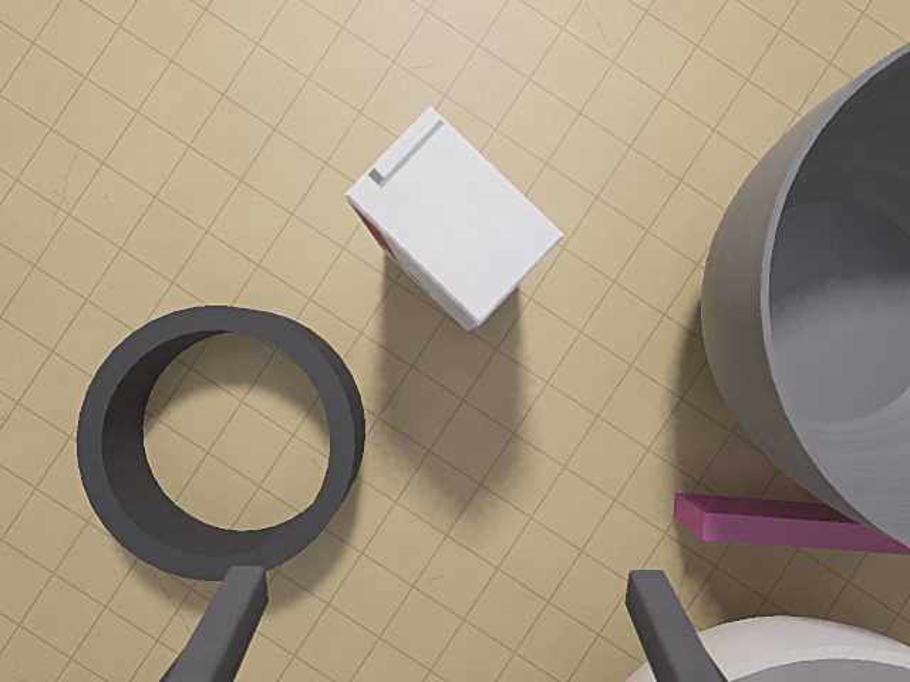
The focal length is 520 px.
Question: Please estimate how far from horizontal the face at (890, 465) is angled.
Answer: Approx. 57 deg

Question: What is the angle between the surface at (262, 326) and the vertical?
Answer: Approx. 90 deg

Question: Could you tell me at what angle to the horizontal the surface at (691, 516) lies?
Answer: Approx. 90 deg

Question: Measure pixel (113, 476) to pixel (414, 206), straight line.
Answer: Approx. 14.3 centimeters

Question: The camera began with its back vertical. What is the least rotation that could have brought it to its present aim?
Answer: Approx. 89 deg

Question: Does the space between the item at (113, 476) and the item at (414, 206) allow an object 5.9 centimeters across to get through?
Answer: No

